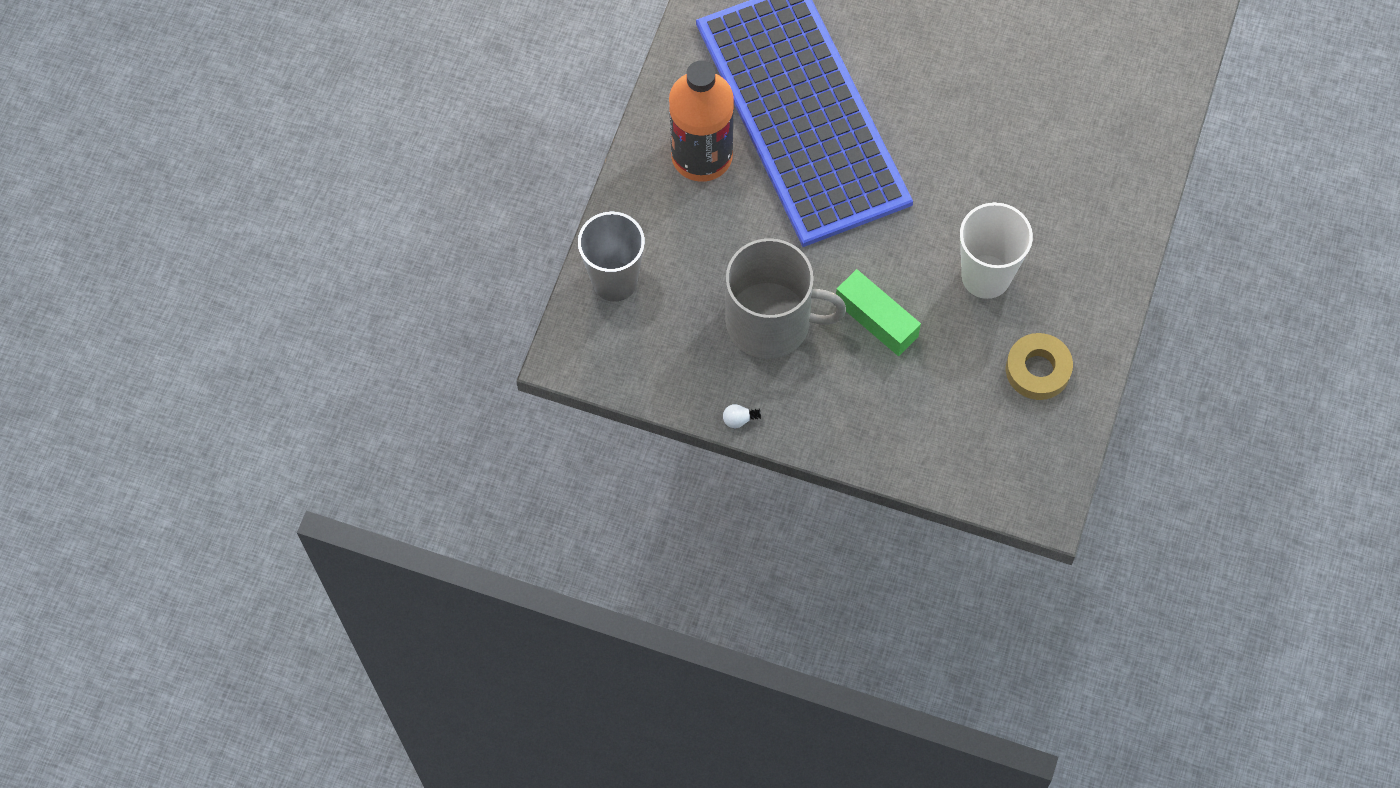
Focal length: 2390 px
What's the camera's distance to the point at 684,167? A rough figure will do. About 2.6 m.
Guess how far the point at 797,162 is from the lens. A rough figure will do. About 2.6 m.
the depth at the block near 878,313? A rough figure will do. About 2.5 m.
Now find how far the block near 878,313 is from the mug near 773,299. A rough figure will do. About 0.1 m.
